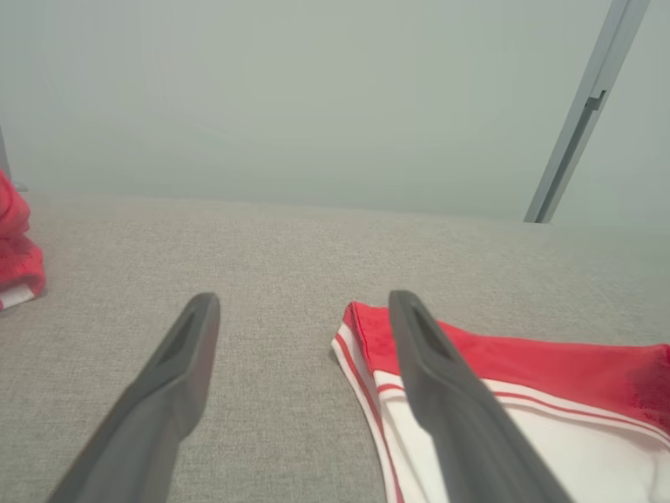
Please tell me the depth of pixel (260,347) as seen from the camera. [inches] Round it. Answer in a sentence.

Along the camera's viewing axis, pixel (260,347) is 10 inches out.

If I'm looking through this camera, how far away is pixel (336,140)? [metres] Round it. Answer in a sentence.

Relative to the camera, pixel (336,140) sits at a depth of 0.75 metres.

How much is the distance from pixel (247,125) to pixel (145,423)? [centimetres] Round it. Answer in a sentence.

Between pixel (247,125) and pixel (145,423), the distance is 70 centimetres.

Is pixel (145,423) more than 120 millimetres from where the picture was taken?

No.

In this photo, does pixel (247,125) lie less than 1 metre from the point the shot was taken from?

Yes.

